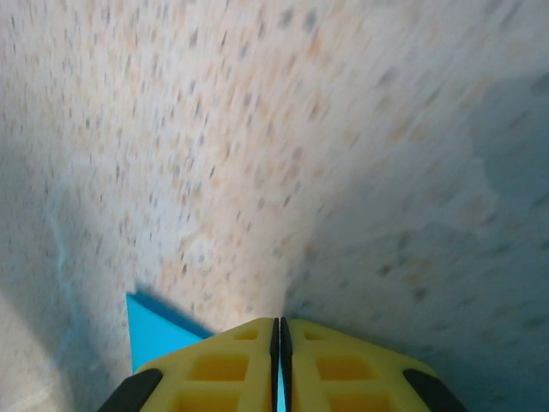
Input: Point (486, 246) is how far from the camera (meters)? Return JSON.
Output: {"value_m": 0.062}
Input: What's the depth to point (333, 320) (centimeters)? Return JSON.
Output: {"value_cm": 8.5}
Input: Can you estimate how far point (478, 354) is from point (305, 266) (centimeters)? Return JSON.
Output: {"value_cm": 4.1}
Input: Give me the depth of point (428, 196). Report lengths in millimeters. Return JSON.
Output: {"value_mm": 67}
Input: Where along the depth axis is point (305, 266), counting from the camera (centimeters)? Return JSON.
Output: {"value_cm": 8.7}
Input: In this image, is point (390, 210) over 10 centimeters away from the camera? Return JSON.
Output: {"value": false}
